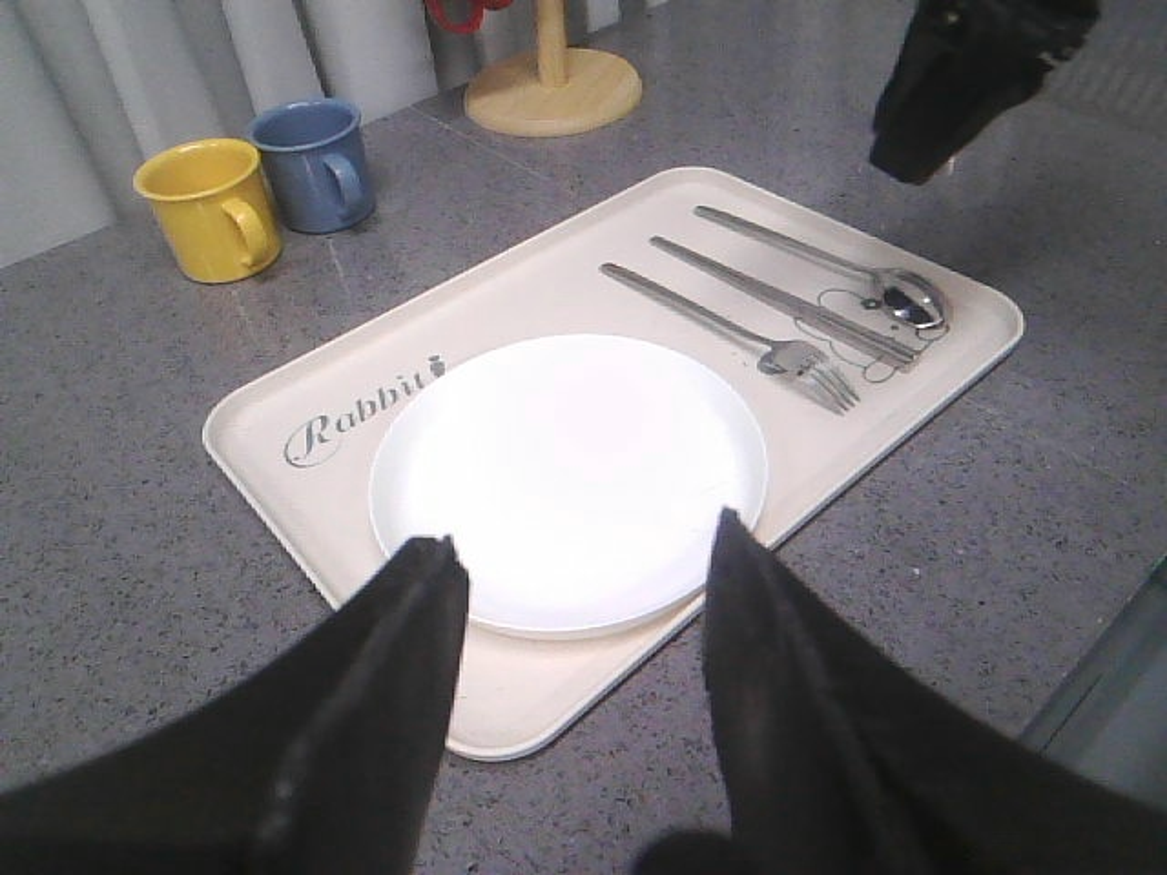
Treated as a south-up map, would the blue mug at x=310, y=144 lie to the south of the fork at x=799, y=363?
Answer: Yes.
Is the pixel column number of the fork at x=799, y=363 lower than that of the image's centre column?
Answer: No.
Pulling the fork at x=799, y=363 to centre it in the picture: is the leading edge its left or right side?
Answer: Left.
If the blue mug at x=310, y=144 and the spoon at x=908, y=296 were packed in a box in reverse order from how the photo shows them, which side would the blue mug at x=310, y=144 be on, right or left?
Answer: Right.
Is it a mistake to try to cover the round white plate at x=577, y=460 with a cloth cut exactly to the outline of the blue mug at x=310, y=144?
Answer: Yes.
